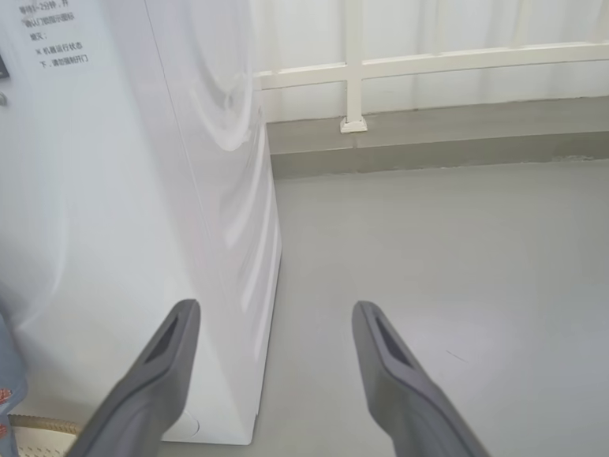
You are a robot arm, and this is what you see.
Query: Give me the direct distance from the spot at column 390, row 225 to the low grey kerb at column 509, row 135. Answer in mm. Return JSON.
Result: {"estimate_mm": 440}
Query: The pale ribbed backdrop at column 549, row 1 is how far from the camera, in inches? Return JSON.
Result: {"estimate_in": 41.6}
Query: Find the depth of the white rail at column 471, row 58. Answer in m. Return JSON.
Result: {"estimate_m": 1.113}
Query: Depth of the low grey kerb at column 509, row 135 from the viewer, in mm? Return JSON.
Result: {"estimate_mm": 1077}
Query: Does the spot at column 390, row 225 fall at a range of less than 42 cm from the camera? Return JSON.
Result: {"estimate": false}
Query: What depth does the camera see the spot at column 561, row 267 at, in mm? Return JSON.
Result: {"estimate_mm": 724}
